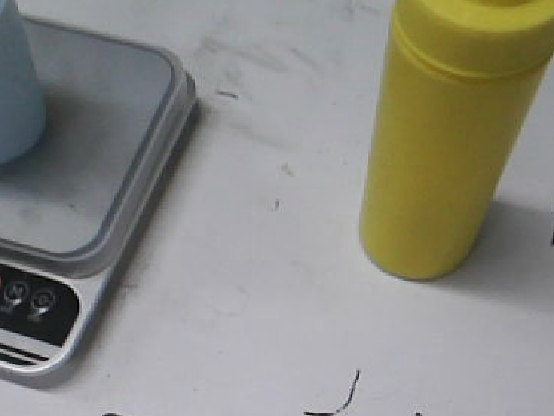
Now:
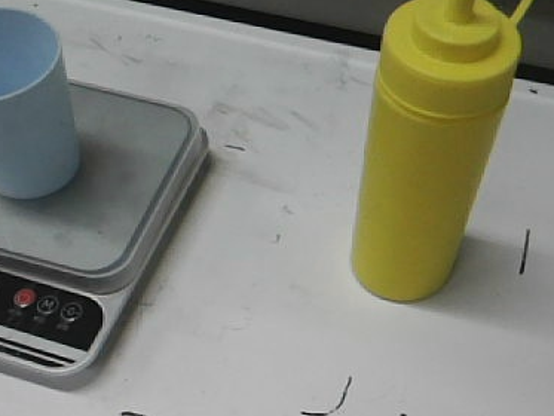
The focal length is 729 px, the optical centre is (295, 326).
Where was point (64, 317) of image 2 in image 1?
[35, 306]
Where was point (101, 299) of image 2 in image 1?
[77, 284]
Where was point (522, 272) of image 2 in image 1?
[553, 243]
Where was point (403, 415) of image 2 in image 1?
[418, 414]
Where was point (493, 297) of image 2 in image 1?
[523, 272]
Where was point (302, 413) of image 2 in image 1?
[305, 413]
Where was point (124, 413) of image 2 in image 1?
[106, 415]
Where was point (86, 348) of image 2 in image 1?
[61, 343]
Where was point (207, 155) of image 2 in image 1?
[195, 104]
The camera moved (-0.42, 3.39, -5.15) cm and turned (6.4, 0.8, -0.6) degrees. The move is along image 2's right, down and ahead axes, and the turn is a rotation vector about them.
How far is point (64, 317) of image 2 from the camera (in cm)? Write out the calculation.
Same point in image 1: (35, 306)
Lens distortion: small
Corrected for the turn = (35, 306) rotated by (-6.4, -0.8, 0.6) degrees = (22, 385)
Shift in y = 385 - 317 = 68 px
Pixels from centre = 385 - 326 = 59 px
Depth = (focal length * move down - pixels from centre * move ahead) / shift = (729 * 3.39 - 59 * (-5.15)) / 68 = (2471.31 - (-303.85)) / 68 = 2775.16 / 68 = 40.8 cm
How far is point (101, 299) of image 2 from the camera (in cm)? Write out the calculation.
Same point in image 1: (77, 284)
Lens distortion: small
Corrected for the turn = (77, 284) rotated by (-6.4, -0.8, 0.6) degrees = (66, 363)
Shift in y = 363 - 299 = 64 px
Pixels from centre = 363 - 326 = 37 px
Depth = (focal length * move down - pixels from centre * move ahead) / shift = (729 * 3.39 - 37 * (-5.15)) / 64 = (2471.31 - (-190.55)) / 64 = 2661.86 / 64 = 41.6 cm
